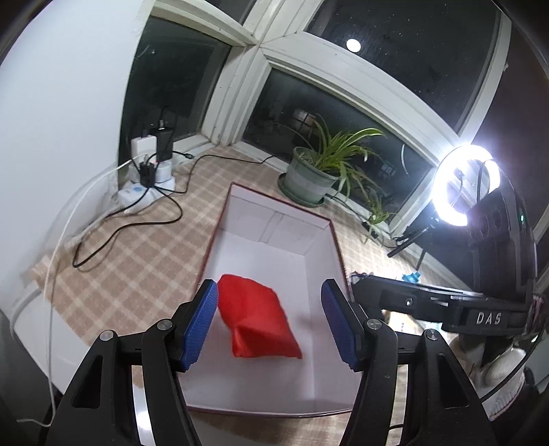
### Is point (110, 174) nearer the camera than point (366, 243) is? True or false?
True

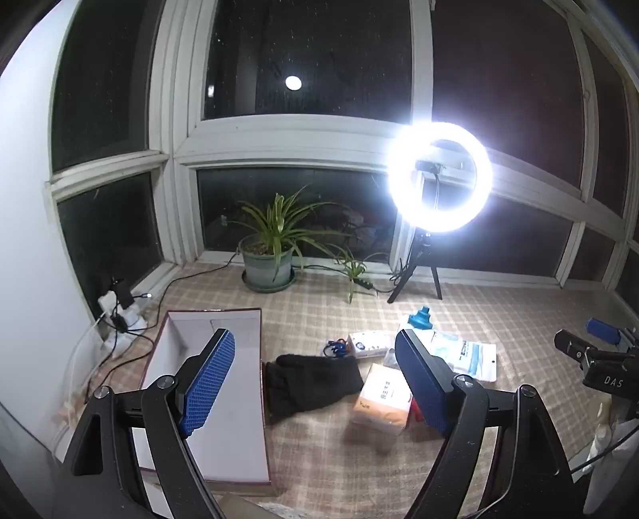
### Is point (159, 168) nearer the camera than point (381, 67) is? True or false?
False

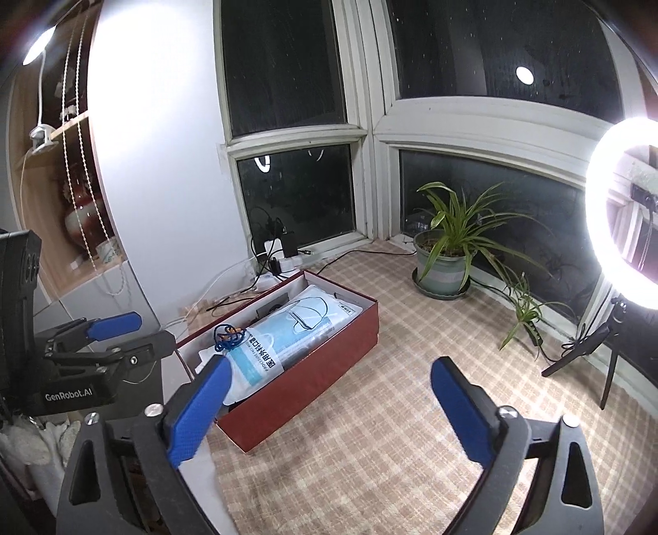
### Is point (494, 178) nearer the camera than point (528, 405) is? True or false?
False

